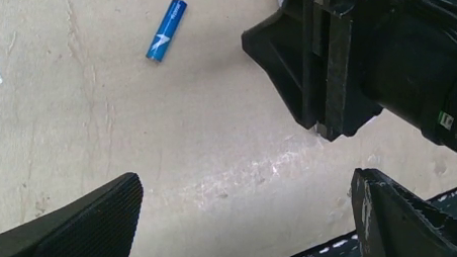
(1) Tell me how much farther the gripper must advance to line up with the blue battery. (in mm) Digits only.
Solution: 150
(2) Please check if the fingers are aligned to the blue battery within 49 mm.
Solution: no
